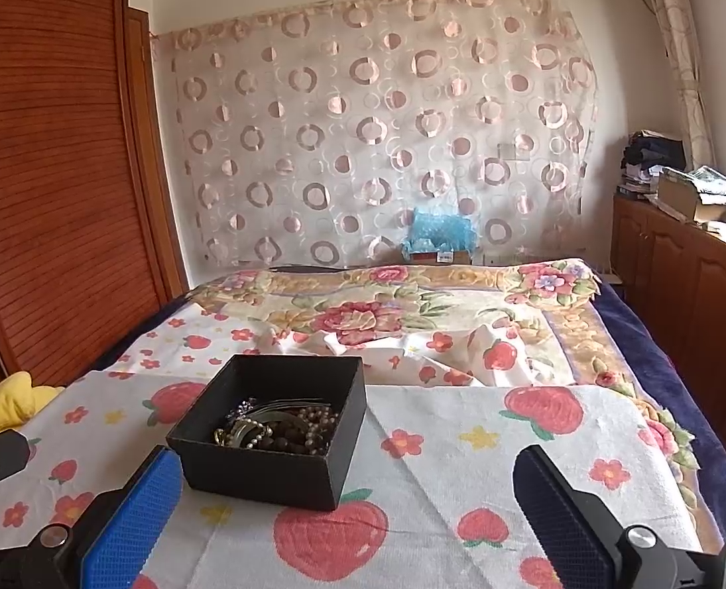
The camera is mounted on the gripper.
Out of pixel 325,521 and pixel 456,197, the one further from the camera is pixel 456,197.
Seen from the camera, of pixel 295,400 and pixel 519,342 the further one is pixel 519,342.
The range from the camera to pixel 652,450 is 269 millimetres.
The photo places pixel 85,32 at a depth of 870 millimetres.
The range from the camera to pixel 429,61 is 1815 millimetres.
